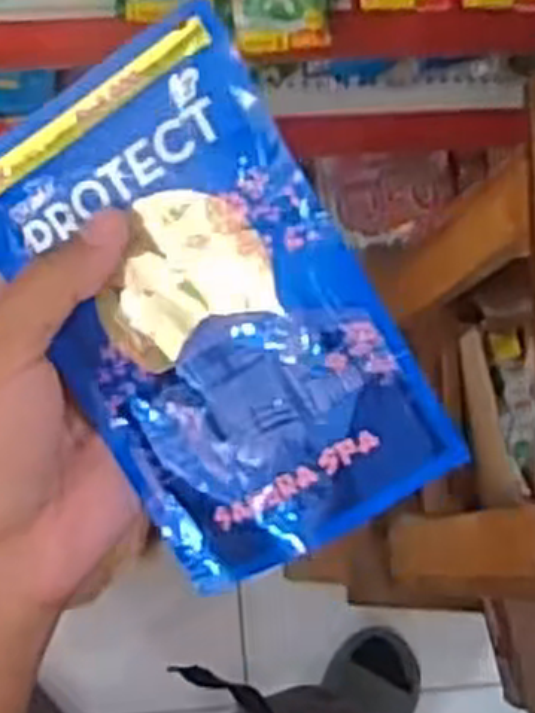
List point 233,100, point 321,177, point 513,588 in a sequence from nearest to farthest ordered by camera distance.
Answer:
point 233,100 → point 513,588 → point 321,177

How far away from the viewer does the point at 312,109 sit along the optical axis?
107.3cm

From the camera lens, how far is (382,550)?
42.06 inches

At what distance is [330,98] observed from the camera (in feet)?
3.44

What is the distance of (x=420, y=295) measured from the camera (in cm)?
96.9

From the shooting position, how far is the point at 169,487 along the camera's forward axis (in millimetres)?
363

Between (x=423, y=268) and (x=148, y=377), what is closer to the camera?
(x=148, y=377)

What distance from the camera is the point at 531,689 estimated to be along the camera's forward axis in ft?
3.14

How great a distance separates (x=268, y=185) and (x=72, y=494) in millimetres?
110

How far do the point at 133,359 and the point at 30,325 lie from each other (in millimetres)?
41

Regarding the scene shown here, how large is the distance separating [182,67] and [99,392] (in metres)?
0.10

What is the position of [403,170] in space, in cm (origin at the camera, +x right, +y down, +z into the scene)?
(15.9, -21.9, 143.0)

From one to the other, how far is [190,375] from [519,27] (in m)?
0.77

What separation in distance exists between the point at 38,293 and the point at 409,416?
11.6 cm

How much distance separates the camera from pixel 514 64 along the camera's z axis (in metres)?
1.08

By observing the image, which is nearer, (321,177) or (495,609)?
(495,609)

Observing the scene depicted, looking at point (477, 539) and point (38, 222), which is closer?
point (38, 222)

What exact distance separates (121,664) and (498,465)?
653mm

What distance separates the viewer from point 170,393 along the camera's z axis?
35.9 cm

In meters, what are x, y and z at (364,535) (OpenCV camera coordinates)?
(0.090, 0.167, 1.065)

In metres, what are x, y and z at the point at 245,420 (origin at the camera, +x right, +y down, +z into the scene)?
(-0.007, 0.020, 0.354)

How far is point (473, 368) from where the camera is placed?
39.18 inches

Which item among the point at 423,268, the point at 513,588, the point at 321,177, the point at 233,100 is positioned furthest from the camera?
the point at 321,177
